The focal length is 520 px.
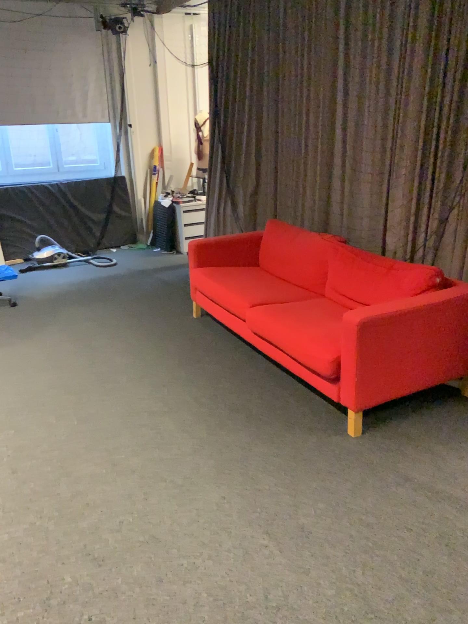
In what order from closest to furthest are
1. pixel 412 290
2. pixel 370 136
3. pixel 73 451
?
pixel 73 451
pixel 412 290
pixel 370 136

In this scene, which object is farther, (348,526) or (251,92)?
(251,92)

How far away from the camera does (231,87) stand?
16.3 feet

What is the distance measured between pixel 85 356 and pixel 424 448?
225 centimetres

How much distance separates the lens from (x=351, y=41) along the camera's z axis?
11.9 feet

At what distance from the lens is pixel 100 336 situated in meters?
3.91

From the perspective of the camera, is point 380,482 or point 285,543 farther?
point 380,482

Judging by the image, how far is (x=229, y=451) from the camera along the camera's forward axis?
250cm

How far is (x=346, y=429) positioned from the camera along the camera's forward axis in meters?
2.56

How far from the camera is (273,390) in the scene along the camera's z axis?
10.0ft

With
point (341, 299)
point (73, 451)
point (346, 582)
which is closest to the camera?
point (346, 582)

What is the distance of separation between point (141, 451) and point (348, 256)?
1.79 m

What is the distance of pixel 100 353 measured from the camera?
362 cm

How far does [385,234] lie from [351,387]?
57.3 inches

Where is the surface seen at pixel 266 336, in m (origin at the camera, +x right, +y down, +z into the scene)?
(0.20, 0.19, 3.15)

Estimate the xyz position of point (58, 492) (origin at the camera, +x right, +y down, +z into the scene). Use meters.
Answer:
(-0.75, 0.81, 2.24)

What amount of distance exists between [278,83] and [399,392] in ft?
9.78

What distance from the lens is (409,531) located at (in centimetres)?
197

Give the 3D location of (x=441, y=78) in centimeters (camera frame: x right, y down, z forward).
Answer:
(119, -129, 295)

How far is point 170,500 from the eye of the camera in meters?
2.18

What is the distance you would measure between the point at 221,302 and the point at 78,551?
6.63ft

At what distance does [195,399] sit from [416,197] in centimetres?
184
